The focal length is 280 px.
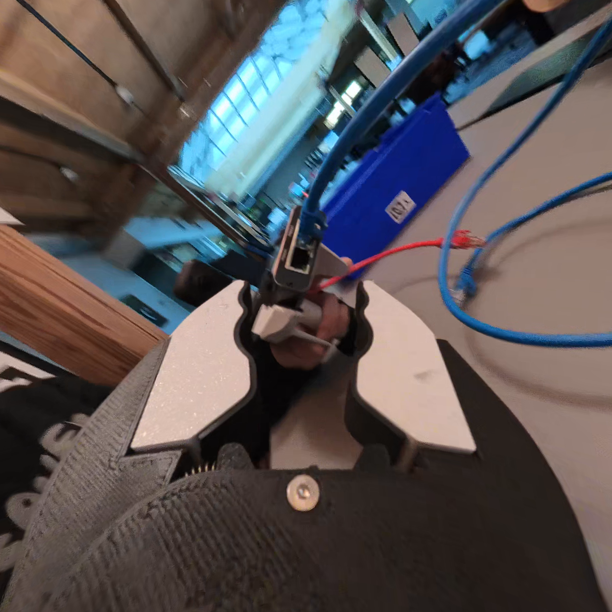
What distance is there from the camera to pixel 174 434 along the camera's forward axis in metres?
0.064

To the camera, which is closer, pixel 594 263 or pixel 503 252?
pixel 594 263

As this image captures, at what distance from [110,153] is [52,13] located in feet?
6.312

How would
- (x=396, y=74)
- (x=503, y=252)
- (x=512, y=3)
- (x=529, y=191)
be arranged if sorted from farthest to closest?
1. (x=512, y=3)
2. (x=529, y=191)
3. (x=503, y=252)
4. (x=396, y=74)

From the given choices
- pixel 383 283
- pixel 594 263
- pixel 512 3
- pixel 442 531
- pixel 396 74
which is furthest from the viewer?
pixel 512 3

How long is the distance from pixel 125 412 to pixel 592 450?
0.585 ft

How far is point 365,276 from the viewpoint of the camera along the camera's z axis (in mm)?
440

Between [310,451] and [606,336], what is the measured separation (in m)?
0.227

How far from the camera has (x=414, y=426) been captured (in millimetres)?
66

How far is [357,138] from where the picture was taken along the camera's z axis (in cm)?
9.9

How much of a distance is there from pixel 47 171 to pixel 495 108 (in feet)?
16.007

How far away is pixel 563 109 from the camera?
311mm

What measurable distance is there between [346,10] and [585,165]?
6.722 metres

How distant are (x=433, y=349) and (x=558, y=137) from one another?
1.146 feet

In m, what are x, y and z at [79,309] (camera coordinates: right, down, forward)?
(-0.630, 0.008, 0.761)

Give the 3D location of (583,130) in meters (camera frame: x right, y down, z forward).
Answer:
(0.263, -0.167, 0.261)

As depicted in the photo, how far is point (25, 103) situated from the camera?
2.393 meters

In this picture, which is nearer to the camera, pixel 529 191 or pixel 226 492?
pixel 226 492

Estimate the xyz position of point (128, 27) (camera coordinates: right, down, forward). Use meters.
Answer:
(-1.998, -3.127, 3.015)

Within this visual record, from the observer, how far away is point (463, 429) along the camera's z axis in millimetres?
66

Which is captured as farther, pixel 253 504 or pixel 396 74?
pixel 396 74

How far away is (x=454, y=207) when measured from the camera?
35.8 centimetres

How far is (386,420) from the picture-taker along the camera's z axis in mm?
67
